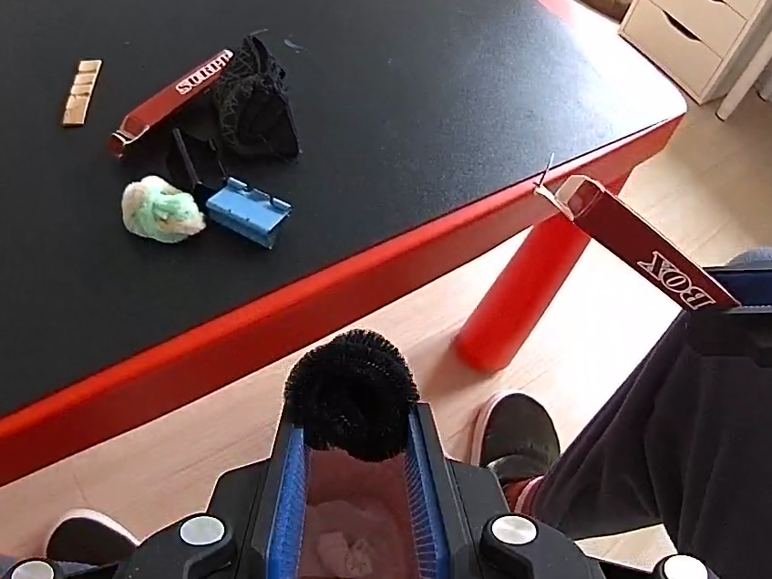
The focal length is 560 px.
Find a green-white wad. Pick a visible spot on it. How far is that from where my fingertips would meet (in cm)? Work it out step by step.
Where the fingertips would meet: pixel (355, 433), depth ≈ 13.1 cm
Green-white wad: pixel (161, 211), depth ≈ 22.4 cm
Ahead = object depth − fingertip depth = 22.4 − 13.1 = 9.3 cm
Right of the fingertips ≈ -8.2 cm
Down from the fingertips ≈ -6.7 cm
Total distance = √(ahead² + right² + down²) = √(9.3² + (-8.2)² + (-6.7)²) = 14.1 cm
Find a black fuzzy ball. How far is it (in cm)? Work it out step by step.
Position in the image: (351, 396)
Edges: (287, 377), (415, 406)
Span in the image = √((415 − 287)² + (406 − 377)²) = 131 px
Physical span ≈ 2.7 cm
Distance from the camera = focal length × physical span ÷ span in the image = 560 × 2.7 ÷ 131 = 11.5 cm
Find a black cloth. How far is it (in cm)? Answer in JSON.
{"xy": [255, 99], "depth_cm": 24.9}
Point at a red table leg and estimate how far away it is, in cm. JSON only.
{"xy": [519, 291], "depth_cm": 63.0}
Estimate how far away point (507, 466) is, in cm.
62.4
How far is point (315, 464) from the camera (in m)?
0.53
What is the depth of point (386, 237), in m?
0.26
